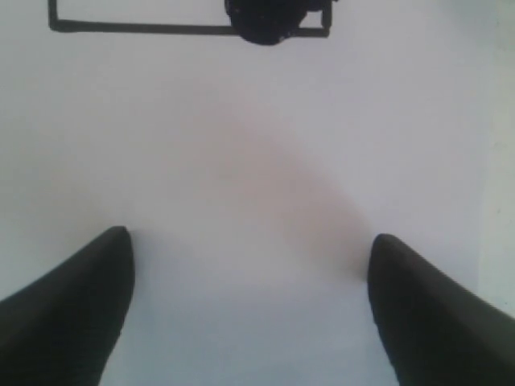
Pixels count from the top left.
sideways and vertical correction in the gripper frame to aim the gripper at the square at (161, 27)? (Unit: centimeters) Move 2.7 centimeters left and 7.2 centimeters up.
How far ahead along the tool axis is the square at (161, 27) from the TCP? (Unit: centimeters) Something like 2.5 centimeters.
